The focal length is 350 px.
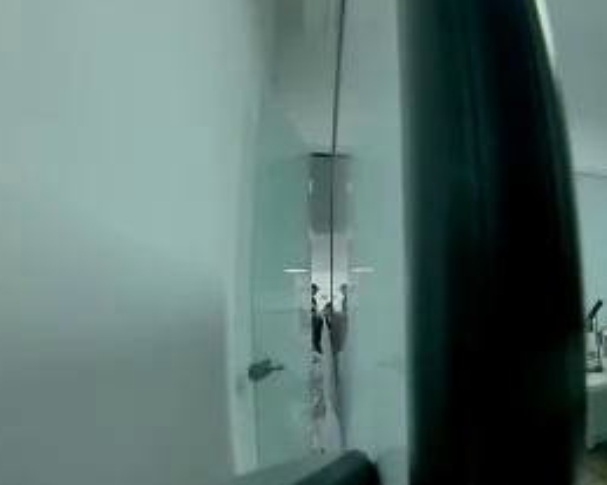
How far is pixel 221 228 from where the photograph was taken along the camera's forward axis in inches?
53.08

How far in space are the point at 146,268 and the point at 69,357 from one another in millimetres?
304

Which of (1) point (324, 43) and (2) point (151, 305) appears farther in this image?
(1) point (324, 43)

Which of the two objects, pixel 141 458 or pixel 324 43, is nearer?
pixel 141 458

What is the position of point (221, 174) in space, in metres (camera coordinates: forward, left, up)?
(1.354, 0.310, 0.254)

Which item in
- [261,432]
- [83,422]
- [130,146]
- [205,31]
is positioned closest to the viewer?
[83,422]

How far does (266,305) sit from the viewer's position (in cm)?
174.2

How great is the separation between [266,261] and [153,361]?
104.8 centimetres

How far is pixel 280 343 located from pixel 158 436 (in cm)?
101.8

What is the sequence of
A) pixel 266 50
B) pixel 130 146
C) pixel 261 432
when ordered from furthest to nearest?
pixel 266 50 → pixel 261 432 → pixel 130 146

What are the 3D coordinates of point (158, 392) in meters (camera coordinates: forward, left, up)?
(0.785, 0.349, -0.337)

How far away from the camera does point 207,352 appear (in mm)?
1129

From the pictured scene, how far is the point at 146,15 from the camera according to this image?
2.409 ft

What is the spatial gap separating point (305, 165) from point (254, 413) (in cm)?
152.8

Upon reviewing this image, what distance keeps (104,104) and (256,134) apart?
1.34 m

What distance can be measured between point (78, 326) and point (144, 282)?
0.24 metres

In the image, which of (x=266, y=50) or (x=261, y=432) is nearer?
(x=261, y=432)

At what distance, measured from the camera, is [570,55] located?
237.9 cm

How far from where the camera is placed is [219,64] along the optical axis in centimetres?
127.9

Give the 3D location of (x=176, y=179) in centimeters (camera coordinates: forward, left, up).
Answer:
(97.4, 34.5, 17.2)

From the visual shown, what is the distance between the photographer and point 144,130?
78.7cm

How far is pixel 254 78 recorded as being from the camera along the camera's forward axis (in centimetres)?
184.7

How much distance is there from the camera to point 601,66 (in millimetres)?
2352
